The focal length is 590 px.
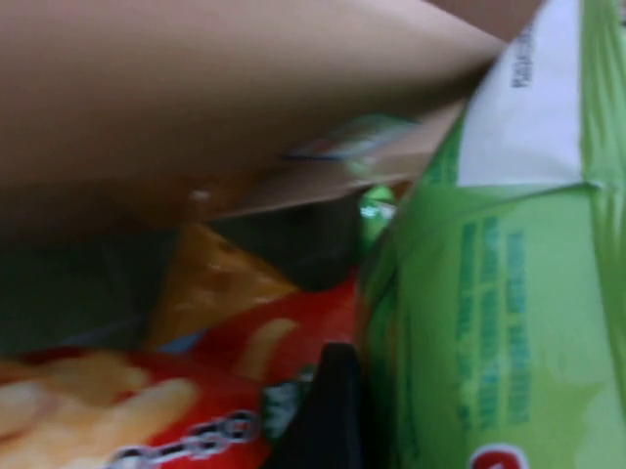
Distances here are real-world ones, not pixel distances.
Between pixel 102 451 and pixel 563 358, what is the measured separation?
9.3 cm

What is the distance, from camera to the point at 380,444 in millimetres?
81

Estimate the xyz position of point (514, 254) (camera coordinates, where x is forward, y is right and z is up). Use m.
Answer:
(0.071, 0.024, -0.001)

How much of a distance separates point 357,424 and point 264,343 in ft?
0.324

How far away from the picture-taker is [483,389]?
6.7 cm

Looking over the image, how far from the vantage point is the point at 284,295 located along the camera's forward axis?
0.206 meters

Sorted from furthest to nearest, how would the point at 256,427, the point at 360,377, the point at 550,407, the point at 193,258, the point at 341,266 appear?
the point at 341,266 > the point at 193,258 > the point at 256,427 > the point at 360,377 > the point at 550,407

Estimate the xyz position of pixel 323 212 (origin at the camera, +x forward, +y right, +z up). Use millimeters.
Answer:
(267, 6, 14)

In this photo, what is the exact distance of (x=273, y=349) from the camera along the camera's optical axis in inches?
6.91

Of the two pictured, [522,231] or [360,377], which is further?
[360,377]

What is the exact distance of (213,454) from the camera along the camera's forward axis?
0.432 feet

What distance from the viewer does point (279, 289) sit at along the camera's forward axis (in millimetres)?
207

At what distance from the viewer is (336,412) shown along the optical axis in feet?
0.280

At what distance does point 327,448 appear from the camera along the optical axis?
7.7 cm

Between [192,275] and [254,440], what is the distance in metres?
0.077

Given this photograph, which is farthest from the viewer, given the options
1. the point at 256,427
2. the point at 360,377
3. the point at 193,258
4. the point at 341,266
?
the point at 341,266

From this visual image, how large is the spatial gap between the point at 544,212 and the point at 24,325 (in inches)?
6.62

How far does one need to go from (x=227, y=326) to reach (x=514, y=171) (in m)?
0.132

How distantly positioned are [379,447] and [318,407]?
11mm

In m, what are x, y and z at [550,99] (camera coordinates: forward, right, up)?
(0.076, 0.031, 0.018)

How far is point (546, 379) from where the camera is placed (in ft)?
0.213

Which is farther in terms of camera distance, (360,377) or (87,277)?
(87,277)

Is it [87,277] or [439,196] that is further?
[87,277]
